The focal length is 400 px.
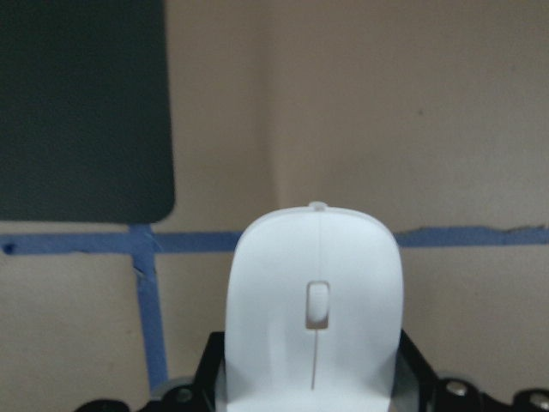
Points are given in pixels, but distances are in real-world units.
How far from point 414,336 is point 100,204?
0.161m

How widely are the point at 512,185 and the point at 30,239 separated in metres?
0.215

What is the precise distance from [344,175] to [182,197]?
71 millimetres

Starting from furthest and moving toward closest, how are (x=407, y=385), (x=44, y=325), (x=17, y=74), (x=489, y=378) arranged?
(x=489, y=378) → (x=44, y=325) → (x=17, y=74) → (x=407, y=385)

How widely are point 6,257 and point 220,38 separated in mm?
133

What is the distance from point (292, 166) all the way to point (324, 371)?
3.21 inches

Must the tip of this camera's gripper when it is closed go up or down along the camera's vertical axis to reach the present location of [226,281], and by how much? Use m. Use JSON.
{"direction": "up", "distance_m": 0.022}

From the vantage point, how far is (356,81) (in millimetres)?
162

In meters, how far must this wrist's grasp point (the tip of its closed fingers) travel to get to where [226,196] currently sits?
0.071

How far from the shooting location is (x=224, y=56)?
15.5cm

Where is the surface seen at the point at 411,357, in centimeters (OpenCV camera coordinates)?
(4.3, 4.9, 12.8)

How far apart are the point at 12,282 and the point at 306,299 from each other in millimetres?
138

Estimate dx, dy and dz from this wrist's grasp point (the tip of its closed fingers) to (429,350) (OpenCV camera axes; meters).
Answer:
(0.066, 0.016, 0.043)

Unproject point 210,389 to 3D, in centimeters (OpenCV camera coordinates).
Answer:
(-1.9, 5.3, 11.6)

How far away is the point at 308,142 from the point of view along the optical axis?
0.168 m

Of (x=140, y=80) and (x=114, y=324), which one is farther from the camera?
(x=114, y=324)

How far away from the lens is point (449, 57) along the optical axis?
0.161 metres

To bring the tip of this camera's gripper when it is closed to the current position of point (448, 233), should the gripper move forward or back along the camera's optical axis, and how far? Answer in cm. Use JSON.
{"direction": "forward", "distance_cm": 2.4}

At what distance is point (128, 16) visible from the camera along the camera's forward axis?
14.7 cm

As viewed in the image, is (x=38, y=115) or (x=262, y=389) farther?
(x=38, y=115)

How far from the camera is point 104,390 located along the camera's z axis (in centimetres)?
20.0

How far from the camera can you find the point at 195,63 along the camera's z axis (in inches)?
6.08

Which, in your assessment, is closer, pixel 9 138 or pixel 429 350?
pixel 9 138

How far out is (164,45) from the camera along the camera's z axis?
0.151 metres

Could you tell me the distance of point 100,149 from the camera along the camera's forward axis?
162 mm

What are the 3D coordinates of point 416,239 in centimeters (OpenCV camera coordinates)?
(6.5, 1.5, 18.4)

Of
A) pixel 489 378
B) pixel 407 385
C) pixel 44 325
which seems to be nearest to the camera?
pixel 407 385
